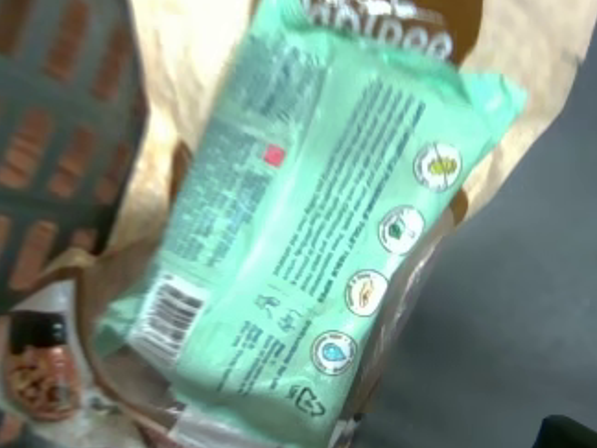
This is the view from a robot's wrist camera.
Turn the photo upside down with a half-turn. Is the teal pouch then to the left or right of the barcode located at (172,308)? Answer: left
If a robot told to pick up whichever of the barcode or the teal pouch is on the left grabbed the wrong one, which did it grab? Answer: the teal pouch
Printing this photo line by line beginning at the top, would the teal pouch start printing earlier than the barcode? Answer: yes
